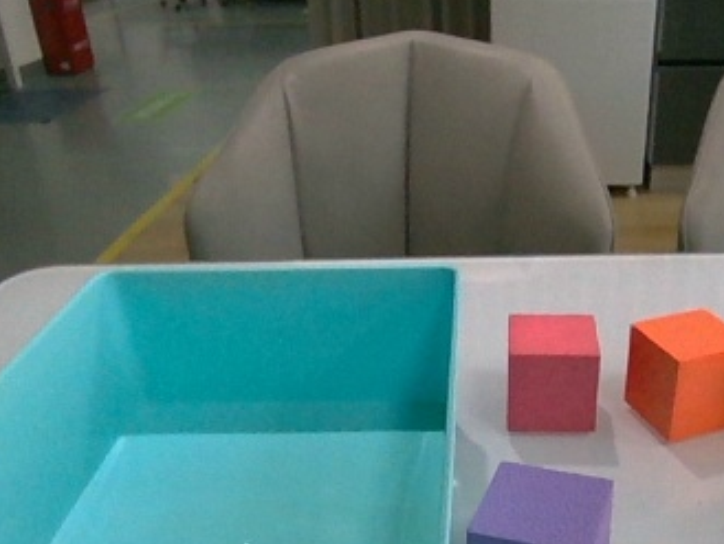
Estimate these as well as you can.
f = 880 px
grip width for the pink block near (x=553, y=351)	2.3 inches.
